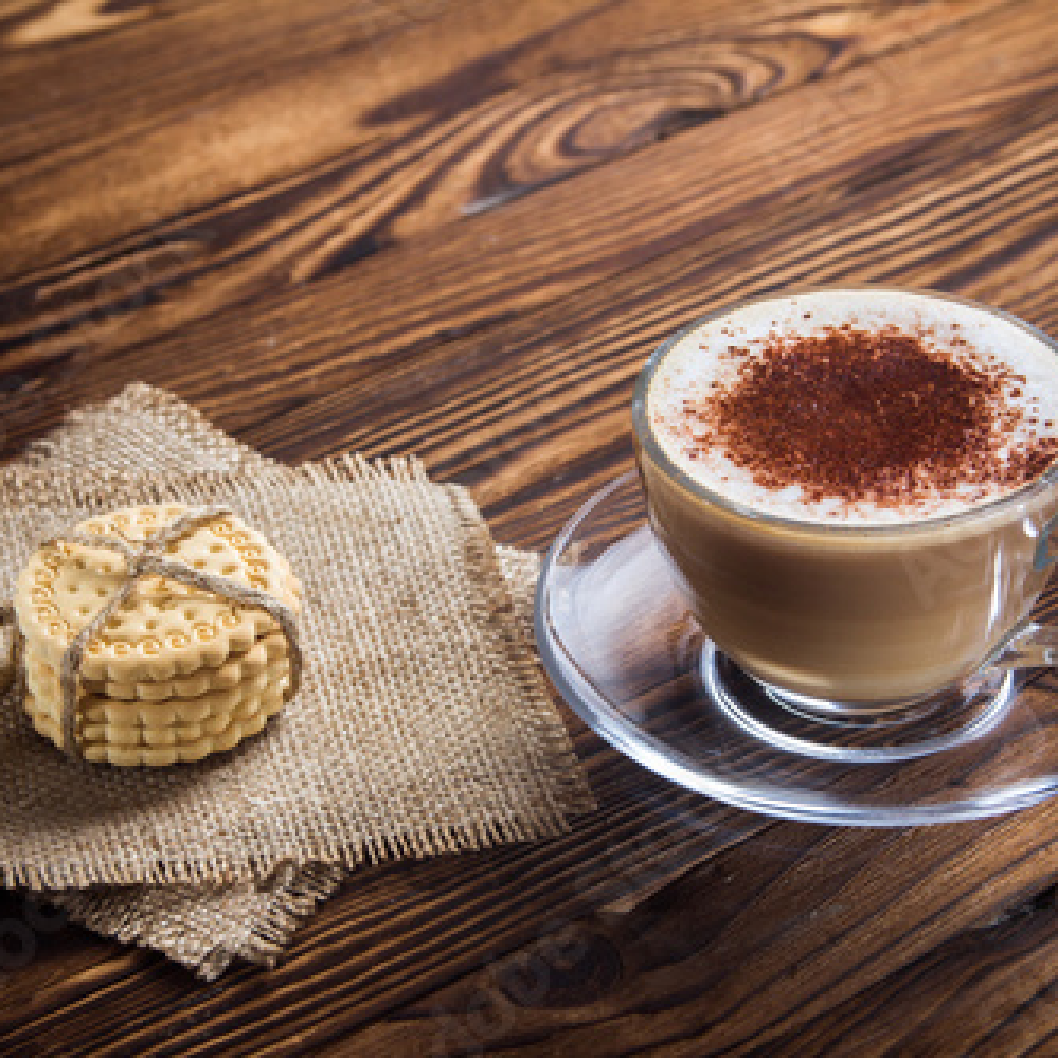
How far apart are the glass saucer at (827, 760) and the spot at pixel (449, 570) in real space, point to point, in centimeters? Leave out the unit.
11.6
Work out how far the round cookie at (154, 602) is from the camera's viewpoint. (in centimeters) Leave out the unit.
53.1
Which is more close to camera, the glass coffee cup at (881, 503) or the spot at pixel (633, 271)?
glass coffee cup at (881, 503)
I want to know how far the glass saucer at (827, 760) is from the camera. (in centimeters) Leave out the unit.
50.7
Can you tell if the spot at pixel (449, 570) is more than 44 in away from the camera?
nope
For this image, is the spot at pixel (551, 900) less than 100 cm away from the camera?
yep
